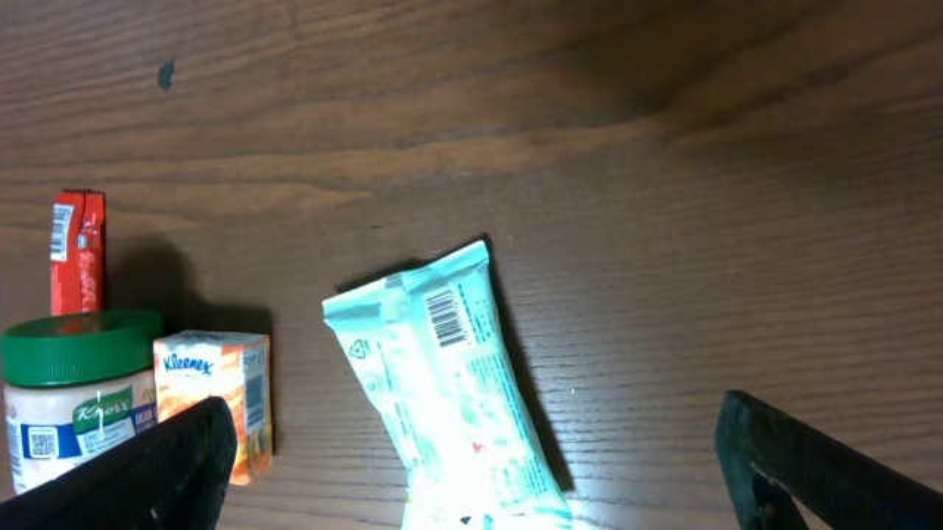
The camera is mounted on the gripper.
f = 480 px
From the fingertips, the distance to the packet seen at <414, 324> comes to 12.2 cm.
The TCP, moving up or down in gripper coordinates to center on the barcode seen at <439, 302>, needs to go 3.4 cm down.
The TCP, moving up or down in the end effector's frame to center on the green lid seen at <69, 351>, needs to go 5.8 cm down.
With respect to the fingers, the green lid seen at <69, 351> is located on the left.
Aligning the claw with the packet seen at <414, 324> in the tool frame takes 2.4 cm left and 4.3 cm down.
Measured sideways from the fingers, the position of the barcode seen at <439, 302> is 1.3 cm left.
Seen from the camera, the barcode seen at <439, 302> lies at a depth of 21.5 cm.
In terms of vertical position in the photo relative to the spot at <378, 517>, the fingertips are further up.
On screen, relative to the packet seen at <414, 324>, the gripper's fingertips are lower.
